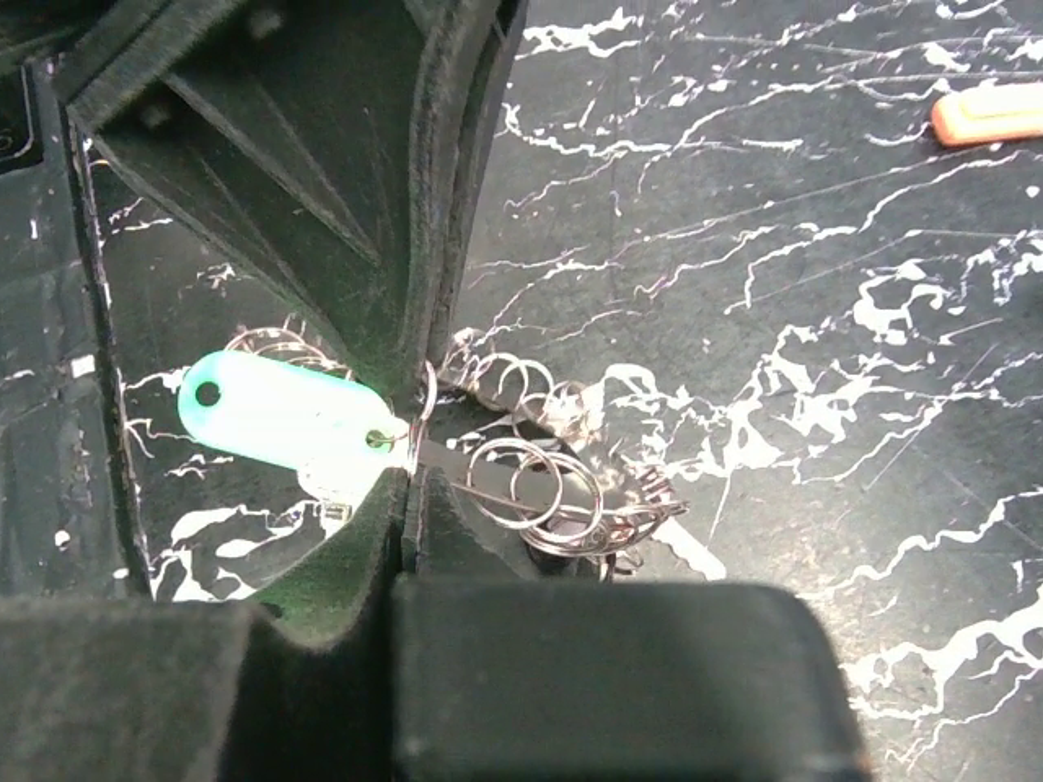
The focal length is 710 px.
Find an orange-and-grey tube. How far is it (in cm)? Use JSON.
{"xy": [1009, 113], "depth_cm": 31.4}
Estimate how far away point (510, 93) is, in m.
0.34
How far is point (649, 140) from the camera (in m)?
0.33
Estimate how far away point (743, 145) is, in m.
0.33
